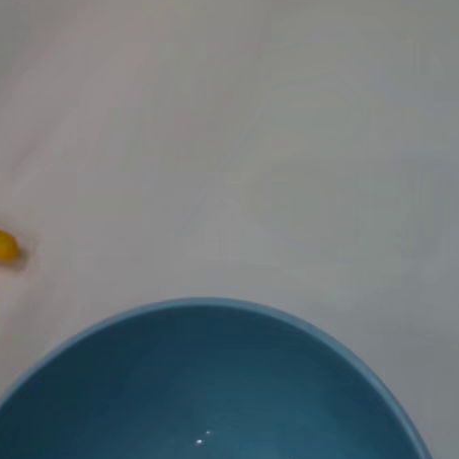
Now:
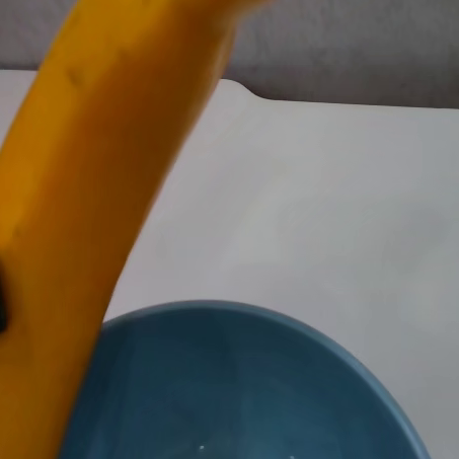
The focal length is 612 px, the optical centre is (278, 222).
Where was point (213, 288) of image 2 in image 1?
[158, 128]
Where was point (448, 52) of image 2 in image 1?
out of view
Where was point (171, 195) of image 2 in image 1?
[116, 48]
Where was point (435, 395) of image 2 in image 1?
[380, 202]
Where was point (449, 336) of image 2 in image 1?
[396, 151]
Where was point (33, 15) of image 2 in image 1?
out of view
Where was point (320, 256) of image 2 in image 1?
[269, 91]
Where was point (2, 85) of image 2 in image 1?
out of view
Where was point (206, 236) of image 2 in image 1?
[151, 82]
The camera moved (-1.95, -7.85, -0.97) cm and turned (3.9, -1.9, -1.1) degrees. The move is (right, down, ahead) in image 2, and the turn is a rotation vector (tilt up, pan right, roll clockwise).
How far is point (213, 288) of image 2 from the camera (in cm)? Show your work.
In image 1: (158, 128)
Lens distortion: small
Corrected for the turn = (158, 128) rotated by (-3.9, 1.9, 1.1) degrees = (181, 169)
Parallax in y = 169 − 288 = -119 px
Pixels from centre = 169 − 222 = -53 px
Depth = (focal length × move down − pixels from centre × move ahead) ÷ parallax = (612 × (-7.85) − (-53) × (-0.97)) ÷ (-119) = (-4804.2 − 51.41) ÷ (-119) = -4855.61 ÷ (-119) = 40.8 cm
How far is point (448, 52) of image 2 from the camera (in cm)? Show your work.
In image 1: out of view, so can't triangulate
Depth ≈ 46.3 cm
